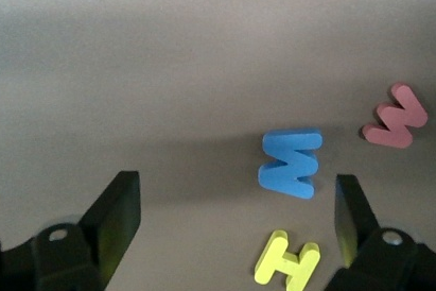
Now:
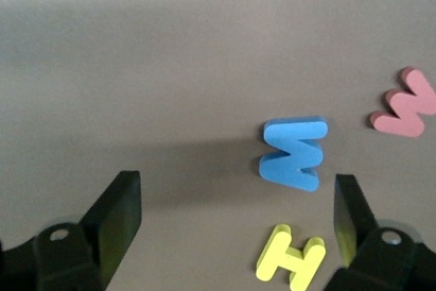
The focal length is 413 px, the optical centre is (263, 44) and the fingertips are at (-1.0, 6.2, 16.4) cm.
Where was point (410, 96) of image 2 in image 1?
[399, 109]
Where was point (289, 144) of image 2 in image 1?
[286, 154]
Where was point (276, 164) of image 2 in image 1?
[274, 173]
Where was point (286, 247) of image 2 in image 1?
[283, 252]
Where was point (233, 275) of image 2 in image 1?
[233, 278]
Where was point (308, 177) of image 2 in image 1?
[304, 186]
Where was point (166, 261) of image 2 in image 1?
[168, 265]
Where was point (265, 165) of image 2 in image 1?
[264, 173]
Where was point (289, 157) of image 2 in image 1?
[286, 166]
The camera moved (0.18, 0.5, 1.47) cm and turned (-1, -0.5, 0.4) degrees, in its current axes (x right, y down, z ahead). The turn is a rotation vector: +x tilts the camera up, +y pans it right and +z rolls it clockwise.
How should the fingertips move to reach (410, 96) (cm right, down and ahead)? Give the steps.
In image 1: (399, 109)
Lens distortion: small
Without the rotation = (399, 109) rotated by (1, 0.5, -0.4) degrees = (403, 101)
Disparity in x = 403 - 410 = -7 px, too small to triangulate
Estimated depth ≈ 20.3 cm
Right of the camera = (x - centre x) × depth / focal length = (410 - 263) × 20.3 / 413 = 7.2 cm
Down from the camera = (y - centre y) × depth / focal length = (96 - 44) × 20.3 / 413 = 2.6 cm
From the fingertips = (right, down, depth) - fingertips = (7.2, 2.6, 20.3) - (-1.0, 6.2, 16.4) = (8.2, -3.6, 3.9) cm
Is that point where the fingertips would close? no
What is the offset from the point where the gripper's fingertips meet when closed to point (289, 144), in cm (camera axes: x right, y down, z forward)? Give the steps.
In image 1: (286, 154)
Lens distortion: small
Without the rotation = (286, 154) rotated by (1, 0.5, -0.4) degrees = (290, 146)
Disparity in y = 146 - 144 = 2 px, too small to triangulate
Estimated depth ≈ 20.7 cm
Right of the camera = (x - centre x) × depth / focal length = (289 - 263) × 20.7 / 413 = 1.3 cm
Down from the camera = (y - centre y) × depth / focal length = (144 - 44) × 20.7 / 413 = 5.0 cm
From the fingertips = (right, down, depth) - fingertips = (1.3, 5.0, 20.7) - (-1.0, 6.2, 16.4) = (2.3, -1.2, 4.3) cm
Is that point where the fingertips would close? no
